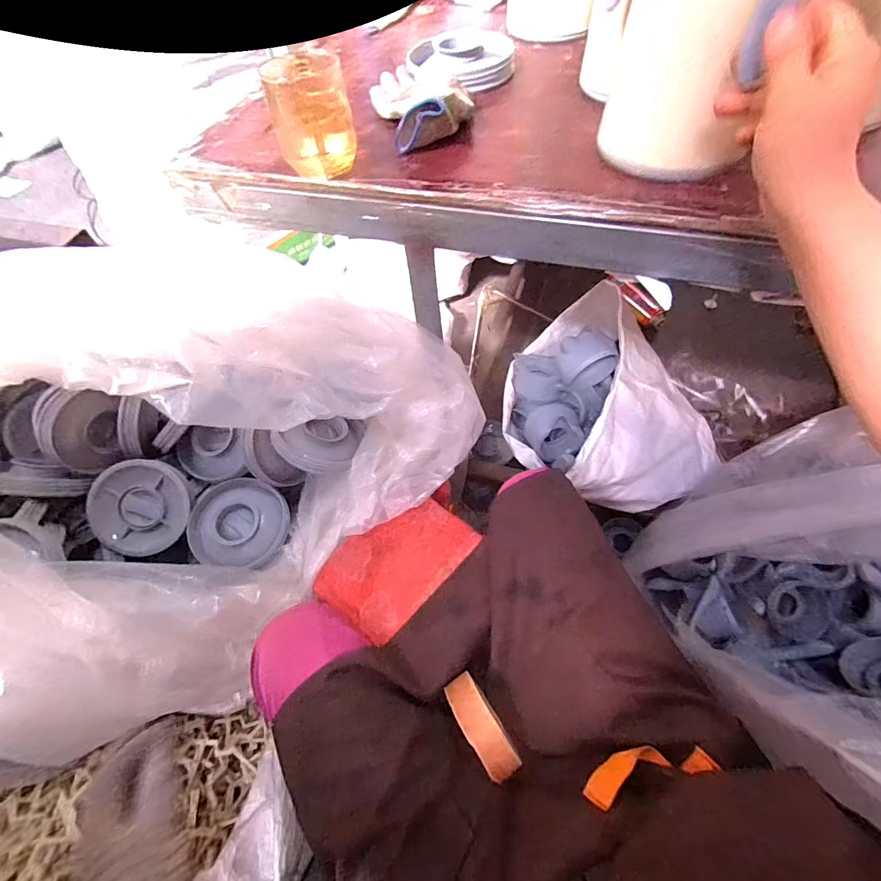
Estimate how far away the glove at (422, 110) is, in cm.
45.8
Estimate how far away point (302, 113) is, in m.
0.36
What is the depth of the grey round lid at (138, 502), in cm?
59.0
